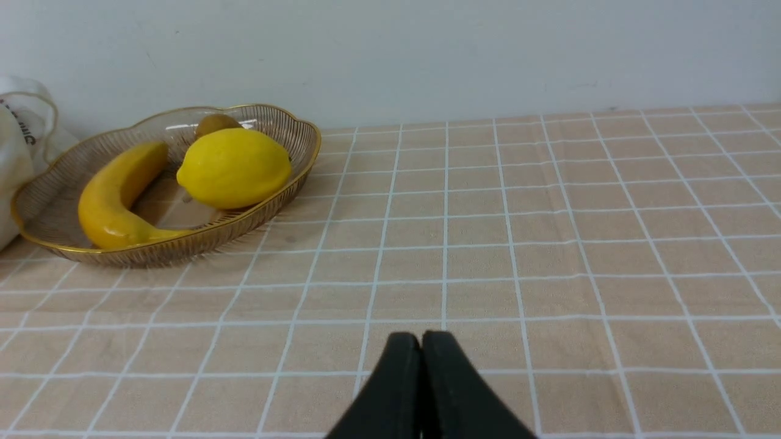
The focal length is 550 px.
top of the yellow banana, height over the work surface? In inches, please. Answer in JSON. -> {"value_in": 1.4}
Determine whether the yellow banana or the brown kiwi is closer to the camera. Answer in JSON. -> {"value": "yellow banana"}
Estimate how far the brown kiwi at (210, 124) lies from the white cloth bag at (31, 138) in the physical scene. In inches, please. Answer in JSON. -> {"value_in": 5.9}
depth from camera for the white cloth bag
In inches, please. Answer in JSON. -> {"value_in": 18.9}
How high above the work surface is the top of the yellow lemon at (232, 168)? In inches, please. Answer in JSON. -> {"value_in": 2.5}
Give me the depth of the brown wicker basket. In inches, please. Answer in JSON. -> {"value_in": 17.9}
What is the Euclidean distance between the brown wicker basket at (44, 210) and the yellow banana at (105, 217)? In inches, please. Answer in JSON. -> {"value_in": 3.0}
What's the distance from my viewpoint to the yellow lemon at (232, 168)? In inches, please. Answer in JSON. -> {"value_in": 17.1}
